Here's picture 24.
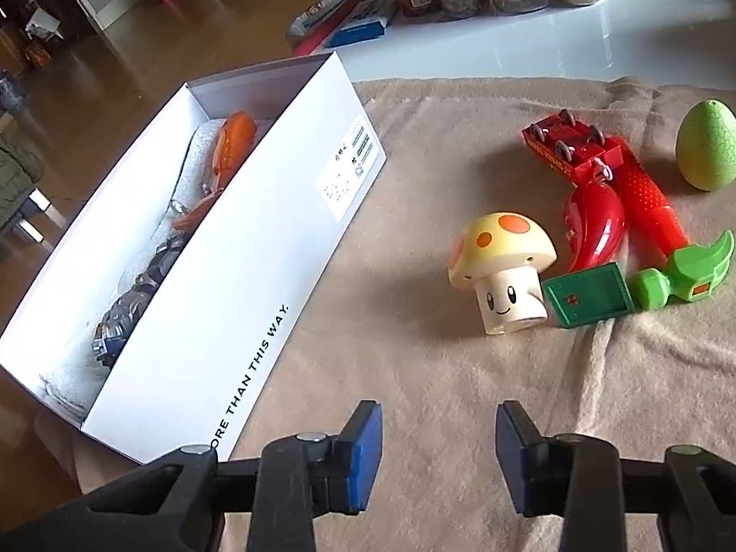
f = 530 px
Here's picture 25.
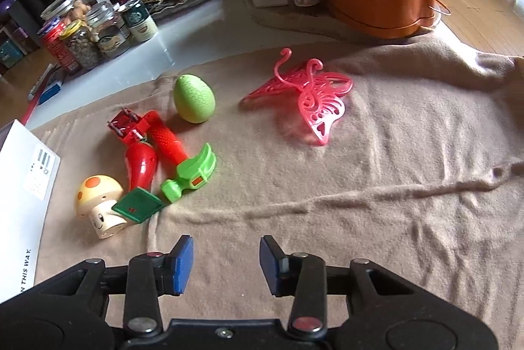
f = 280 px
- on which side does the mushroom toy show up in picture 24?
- right
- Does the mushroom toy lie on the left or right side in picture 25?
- left
